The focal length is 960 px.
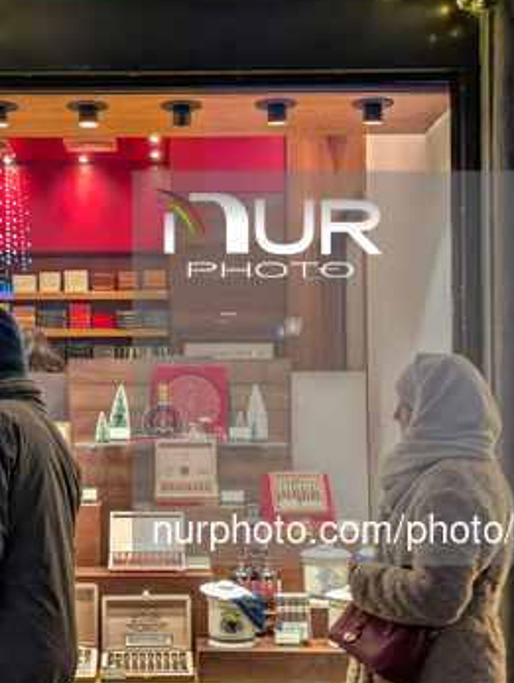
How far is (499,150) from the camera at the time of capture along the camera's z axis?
401 cm

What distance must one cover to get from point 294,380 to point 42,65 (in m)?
1.72

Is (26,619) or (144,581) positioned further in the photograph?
(144,581)

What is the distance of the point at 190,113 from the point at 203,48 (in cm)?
28

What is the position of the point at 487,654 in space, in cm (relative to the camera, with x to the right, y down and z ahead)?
(71, 97, 307)

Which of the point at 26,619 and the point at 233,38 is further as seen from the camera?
the point at 233,38

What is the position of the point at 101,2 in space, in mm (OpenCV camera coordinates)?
(-647, -1397, 3962)

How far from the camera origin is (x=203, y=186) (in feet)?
13.7

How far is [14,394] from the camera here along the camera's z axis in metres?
2.92

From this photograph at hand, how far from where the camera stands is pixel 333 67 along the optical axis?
407 cm

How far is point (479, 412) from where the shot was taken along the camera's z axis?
309cm

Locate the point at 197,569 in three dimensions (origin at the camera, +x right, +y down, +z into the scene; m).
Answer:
(-0.26, 1.01, 4.20)

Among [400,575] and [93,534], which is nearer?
[400,575]

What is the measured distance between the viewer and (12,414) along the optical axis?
282 centimetres

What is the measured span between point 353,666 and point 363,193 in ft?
6.41

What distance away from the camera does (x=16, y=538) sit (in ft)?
9.04

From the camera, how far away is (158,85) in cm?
405

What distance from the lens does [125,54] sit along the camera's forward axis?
397cm

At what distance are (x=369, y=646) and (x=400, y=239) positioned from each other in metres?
1.82

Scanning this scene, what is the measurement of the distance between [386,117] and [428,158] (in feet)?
0.83

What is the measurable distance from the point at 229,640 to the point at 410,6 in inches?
109
